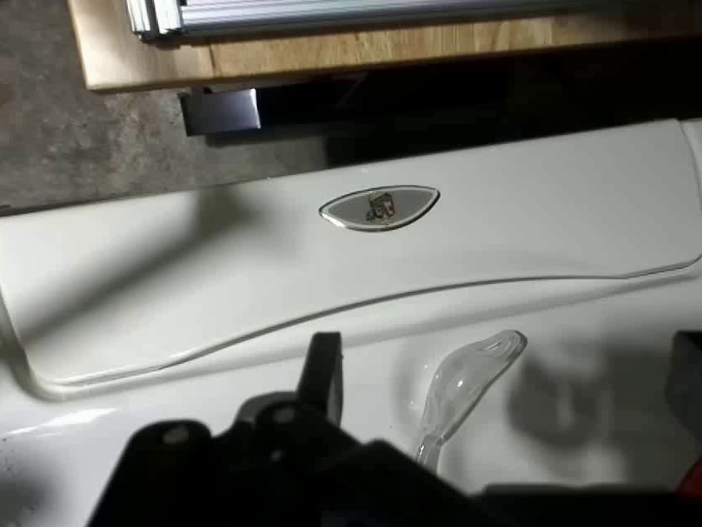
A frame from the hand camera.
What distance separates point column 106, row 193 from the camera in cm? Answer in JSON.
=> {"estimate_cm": 129.8}
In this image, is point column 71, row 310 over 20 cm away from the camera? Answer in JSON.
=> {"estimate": true}
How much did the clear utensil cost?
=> I can't tell its price from the photo.
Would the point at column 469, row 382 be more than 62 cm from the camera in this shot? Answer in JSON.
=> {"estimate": false}
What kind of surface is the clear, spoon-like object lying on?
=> A glossy white surface
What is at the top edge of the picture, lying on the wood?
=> It's a silver metal bar with grooves along its length.
